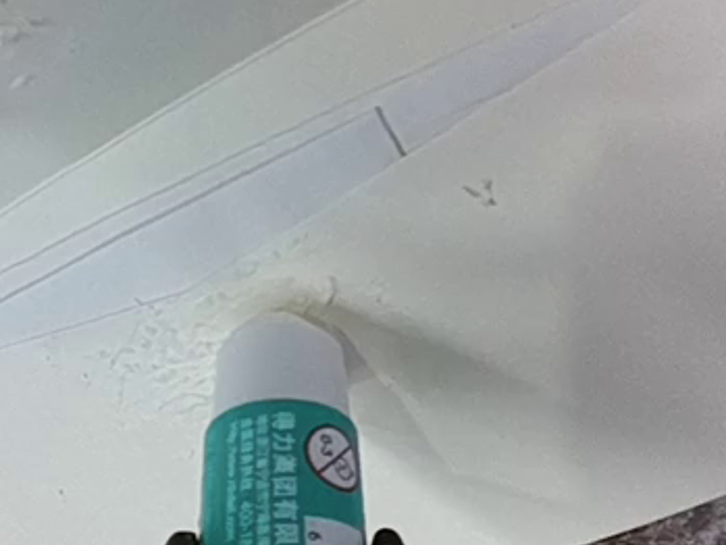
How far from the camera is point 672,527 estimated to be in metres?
0.129

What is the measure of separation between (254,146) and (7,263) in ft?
0.187

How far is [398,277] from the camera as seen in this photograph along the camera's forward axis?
0.375ft

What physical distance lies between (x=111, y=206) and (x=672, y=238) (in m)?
0.093

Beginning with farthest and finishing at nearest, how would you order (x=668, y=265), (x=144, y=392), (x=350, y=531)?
(x=144, y=392) > (x=668, y=265) > (x=350, y=531)

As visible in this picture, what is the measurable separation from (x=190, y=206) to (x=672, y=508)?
0.107 metres

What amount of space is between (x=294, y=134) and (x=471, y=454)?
0.213ft

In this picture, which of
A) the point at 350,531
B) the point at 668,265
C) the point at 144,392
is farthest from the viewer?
the point at 144,392

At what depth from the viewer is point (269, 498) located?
85 millimetres

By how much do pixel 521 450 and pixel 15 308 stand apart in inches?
3.95

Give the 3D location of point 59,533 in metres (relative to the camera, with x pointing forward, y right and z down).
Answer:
(0.157, -0.073, 0.066)

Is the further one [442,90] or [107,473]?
[107,473]

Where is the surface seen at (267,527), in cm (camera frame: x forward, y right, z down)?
(8.2, -1.1, 3.1)

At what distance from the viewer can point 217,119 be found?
0.107 m

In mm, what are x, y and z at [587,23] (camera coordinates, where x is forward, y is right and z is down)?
(95, 33, -35)

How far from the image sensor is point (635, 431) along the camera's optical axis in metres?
0.120

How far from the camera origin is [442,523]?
13.4 cm

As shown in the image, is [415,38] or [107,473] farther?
[107,473]

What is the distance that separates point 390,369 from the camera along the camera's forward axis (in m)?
0.121

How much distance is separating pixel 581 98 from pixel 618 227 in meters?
0.021

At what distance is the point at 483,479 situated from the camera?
0.422 feet

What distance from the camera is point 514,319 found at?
115mm

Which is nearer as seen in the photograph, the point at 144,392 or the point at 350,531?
the point at 350,531
